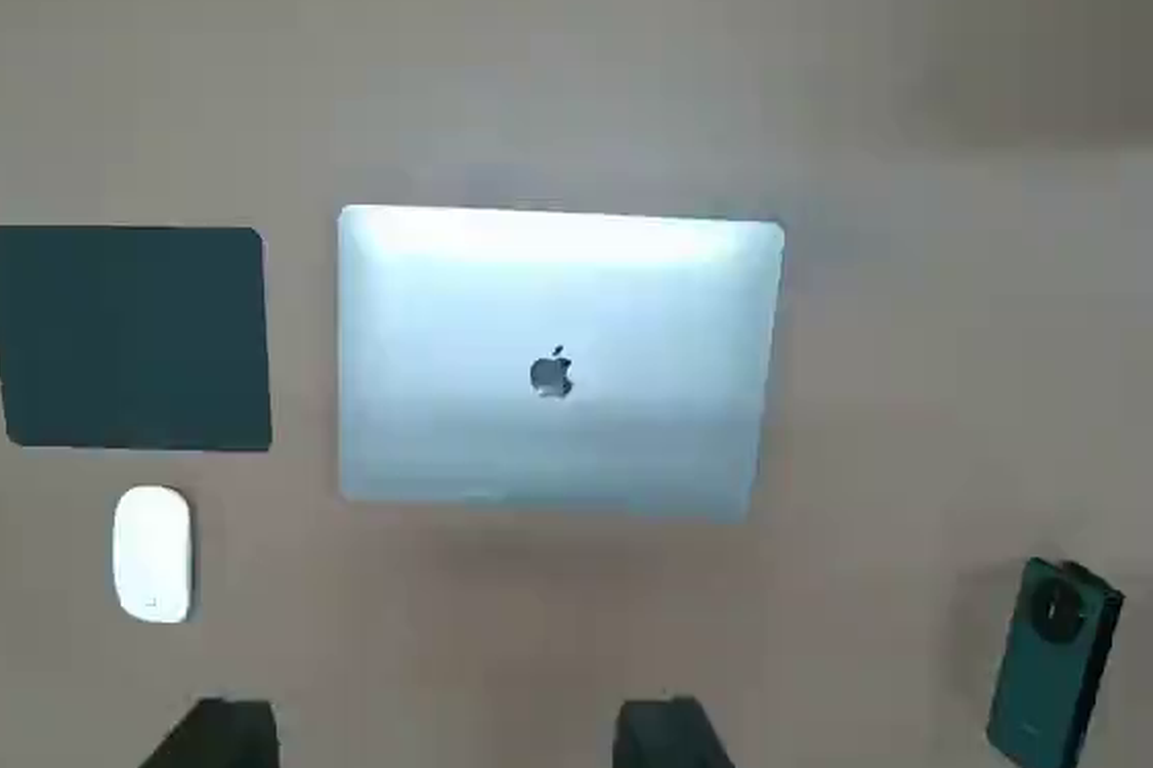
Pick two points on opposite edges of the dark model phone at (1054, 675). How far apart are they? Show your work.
True size ≈ 6.9 cm
Endpoints: (1002, 663), (1098, 686)
Size in pixels = √((1098 - 1002)² + (686 - 663)²) = 99 px
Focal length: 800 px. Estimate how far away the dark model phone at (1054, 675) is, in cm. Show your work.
Depth = focal length × true size / size in pixels = 800 × 6.9 / 99 = 55.8 cm
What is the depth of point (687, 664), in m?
0.62
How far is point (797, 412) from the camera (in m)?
0.57
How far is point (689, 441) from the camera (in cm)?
57.3
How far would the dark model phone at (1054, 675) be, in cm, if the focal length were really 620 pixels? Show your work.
Depth = focal length × true size / size in pixels = 620 × 6.9 / 99 = 43.2 cm
